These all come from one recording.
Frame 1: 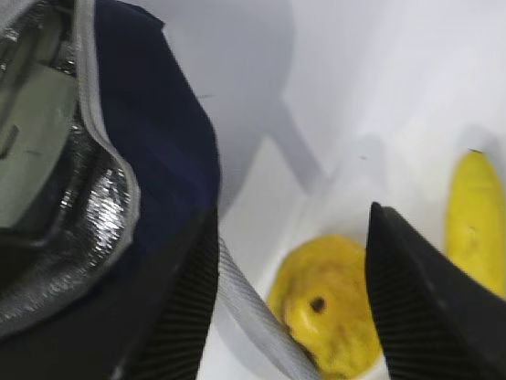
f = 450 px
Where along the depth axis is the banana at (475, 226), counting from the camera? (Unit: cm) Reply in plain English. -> The picture puts the banana at (475, 226) at a depth of 22.0 centimetres.
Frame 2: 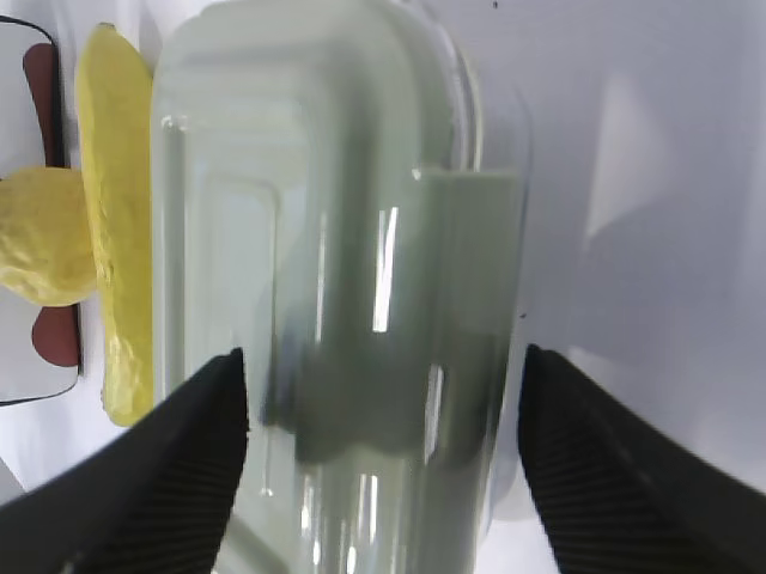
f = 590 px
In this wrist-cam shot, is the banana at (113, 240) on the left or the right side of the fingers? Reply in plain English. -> For alignment with the banana at (113, 240), the direction of travel is left.
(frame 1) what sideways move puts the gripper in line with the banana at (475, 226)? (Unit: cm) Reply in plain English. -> Relative to the jaws, the side-to-side position of the banana at (475, 226) is 9.2 centimetres to the right.
